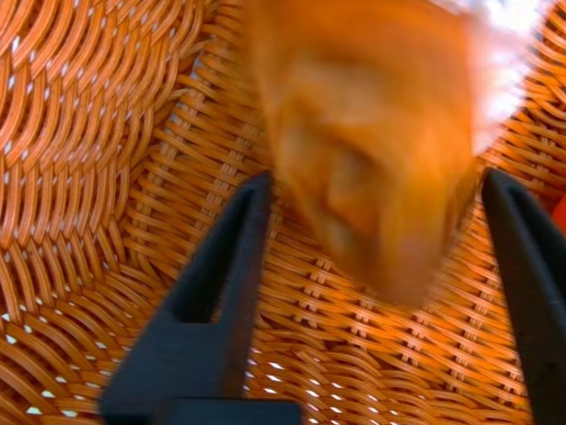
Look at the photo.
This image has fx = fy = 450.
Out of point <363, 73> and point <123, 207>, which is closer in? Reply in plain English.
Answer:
Comparing how far point <363, 73> and point <123, 207> are from the camera, the nearer is point <363, 73>.
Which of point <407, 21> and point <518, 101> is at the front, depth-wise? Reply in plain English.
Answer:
The nearer to the camera, of point <407, 21> and point <518, 101>, is point <407, 21>.
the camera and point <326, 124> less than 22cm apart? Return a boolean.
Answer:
True
